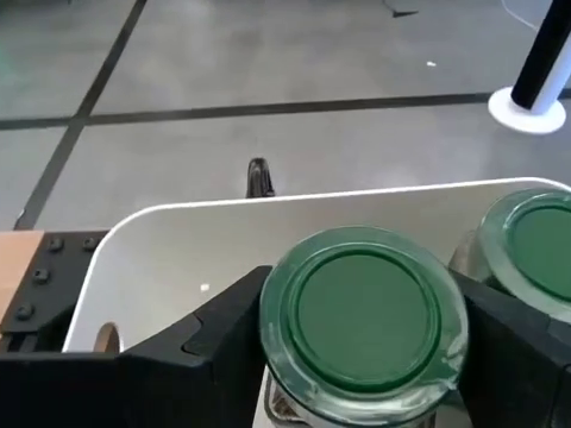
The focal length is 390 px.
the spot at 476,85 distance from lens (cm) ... 166.6
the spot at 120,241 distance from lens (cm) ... 16.2
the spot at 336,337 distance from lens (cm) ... 7.8
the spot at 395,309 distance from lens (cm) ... 8.0
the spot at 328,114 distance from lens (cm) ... 160.8
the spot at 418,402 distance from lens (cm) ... 7.1
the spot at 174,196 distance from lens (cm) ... 139.1
